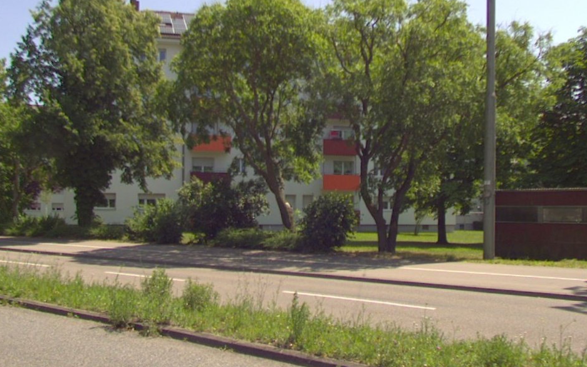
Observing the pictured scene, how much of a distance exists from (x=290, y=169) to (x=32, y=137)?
573 inches

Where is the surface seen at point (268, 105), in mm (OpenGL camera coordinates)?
(-988, 2911, -24177)

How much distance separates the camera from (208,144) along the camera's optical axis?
1839 inches

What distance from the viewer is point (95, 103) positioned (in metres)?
30.8

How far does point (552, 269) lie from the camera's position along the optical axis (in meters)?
13.3

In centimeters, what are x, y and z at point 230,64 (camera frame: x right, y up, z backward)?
(-245, 446, -2420)

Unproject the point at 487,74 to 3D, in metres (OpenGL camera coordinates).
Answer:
(5.80, 3.18, -19.03)

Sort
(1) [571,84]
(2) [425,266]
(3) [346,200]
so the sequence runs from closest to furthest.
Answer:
(2) [425,266], (3) [346,200], (1) [571,84]

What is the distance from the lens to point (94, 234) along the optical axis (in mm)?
28185

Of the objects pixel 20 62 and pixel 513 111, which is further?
pixel 20 62

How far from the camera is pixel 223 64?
27120 millimetres

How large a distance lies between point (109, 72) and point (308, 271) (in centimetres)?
1966

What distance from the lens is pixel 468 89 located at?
19805mm

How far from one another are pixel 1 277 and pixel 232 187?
684 inches

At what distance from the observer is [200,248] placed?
1961 centimetres

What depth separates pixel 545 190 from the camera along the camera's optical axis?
19916 millimetres

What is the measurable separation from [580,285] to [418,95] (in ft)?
28.0

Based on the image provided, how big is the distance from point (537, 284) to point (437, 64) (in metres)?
8.24

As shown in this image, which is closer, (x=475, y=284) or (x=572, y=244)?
(x=475, y=284)

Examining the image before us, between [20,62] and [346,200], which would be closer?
[346,200]

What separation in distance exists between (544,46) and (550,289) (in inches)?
522

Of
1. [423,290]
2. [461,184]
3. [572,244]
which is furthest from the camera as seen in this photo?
[461,184]

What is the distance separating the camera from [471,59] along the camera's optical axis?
19.4 meters
